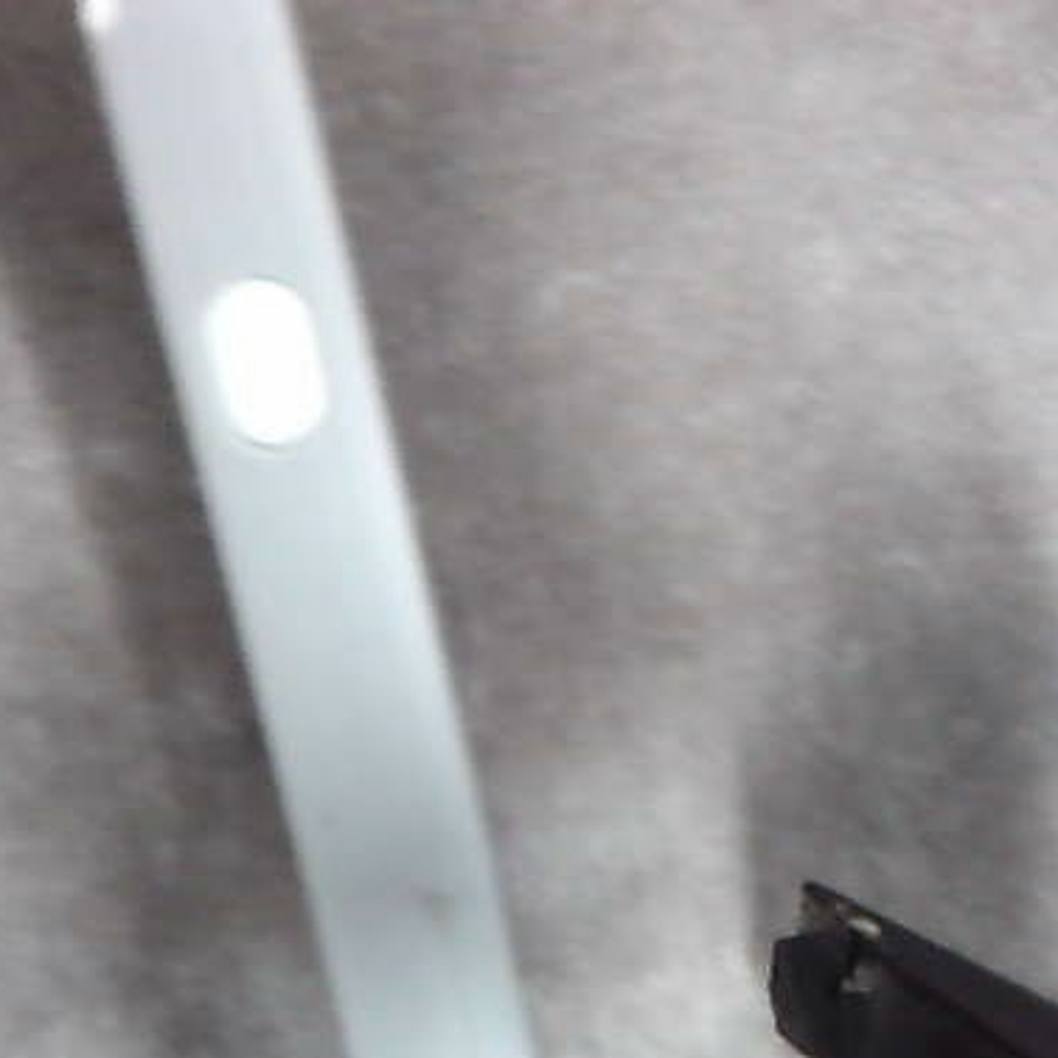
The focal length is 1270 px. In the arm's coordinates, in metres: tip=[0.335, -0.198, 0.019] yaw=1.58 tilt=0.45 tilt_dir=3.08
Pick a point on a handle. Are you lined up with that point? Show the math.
Handle: at (338, 646)
Spot straight below the gripper: (362, 932)
Error right in the picture ~ -0.003 m
Error up in the picture ~ 0.029 m
Picture right, in the arm's axes = (cos(yaw), sin(yaw)) = (cos(1.58), sin(1.58)) = (-0.009, 1.000)
Picture up, in the arm's axes = (-sin(yaw), cos(yaw)) = (-1.000, -0.009)
Move = error right * picture right + error up * picture up = -0.003 * (-0.009, 1.000) + 0.029 * (-1.000, -0.009) = (-0.029, -0.003) m
New position = tip + move = (0.335, -0.198) + (-0.029, -0.003) = (0.306, -0.201) m
Distance to move = sqrt((-0.029)**2 + (-0.003)**2) = 0.029 m
Lined up (within 0.02 m)? 0.029 >= 0.02, so no
